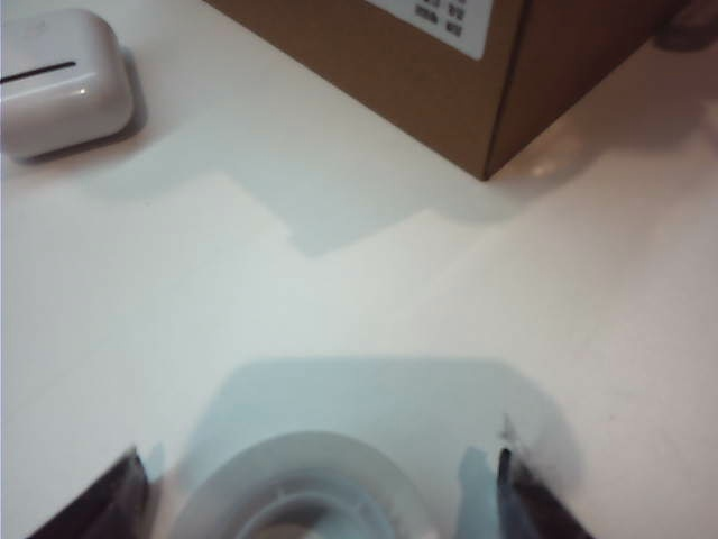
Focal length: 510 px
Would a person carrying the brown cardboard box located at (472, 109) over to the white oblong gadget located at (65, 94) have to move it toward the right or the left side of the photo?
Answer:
left
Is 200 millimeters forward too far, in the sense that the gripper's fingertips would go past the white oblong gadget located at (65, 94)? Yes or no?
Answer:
Yes.
